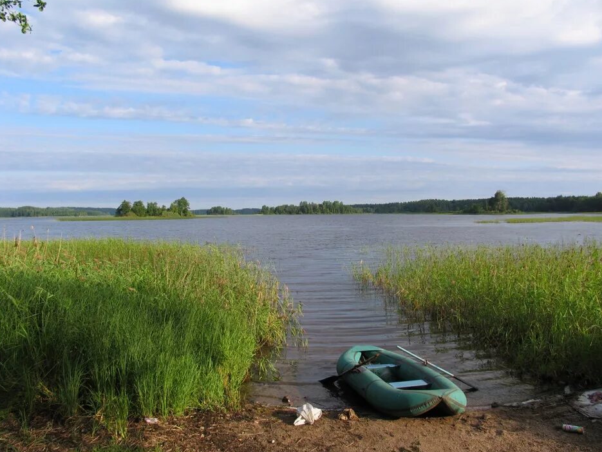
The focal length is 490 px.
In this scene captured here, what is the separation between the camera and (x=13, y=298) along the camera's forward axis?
590 centimetres

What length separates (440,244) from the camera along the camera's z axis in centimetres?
2700

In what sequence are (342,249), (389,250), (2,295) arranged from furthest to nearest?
(342,249)
(389,250)
(2,295)

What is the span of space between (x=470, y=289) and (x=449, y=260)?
363cm

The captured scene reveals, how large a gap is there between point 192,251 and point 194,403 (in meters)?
9.47

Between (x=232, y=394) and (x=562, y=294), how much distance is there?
18.6 feet

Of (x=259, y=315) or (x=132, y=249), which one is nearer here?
(x=259, y=315)

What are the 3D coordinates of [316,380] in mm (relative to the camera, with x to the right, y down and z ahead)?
(238, 2368, 7511)

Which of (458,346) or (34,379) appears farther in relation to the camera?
(458,346)

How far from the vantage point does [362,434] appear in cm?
514

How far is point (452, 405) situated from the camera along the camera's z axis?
5564 mm

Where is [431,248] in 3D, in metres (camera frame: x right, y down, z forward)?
(4.82, 0.84, 18.05)

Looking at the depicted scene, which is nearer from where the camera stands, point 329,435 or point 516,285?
point 329,435

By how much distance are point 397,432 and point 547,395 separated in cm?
239

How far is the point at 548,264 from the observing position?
441 inches

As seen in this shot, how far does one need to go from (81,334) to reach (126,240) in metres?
14.4

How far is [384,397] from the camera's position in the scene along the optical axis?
229 inches

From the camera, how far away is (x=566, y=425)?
5128 millimetres

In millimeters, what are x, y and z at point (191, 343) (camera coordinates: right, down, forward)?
(-1344, 1440, 6007)

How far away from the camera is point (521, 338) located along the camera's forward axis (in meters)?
8.04

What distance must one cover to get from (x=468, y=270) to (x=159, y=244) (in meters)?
11.1

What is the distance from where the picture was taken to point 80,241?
55.6 feet

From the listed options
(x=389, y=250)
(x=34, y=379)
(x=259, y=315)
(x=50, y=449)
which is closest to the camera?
(x=50, y=449)
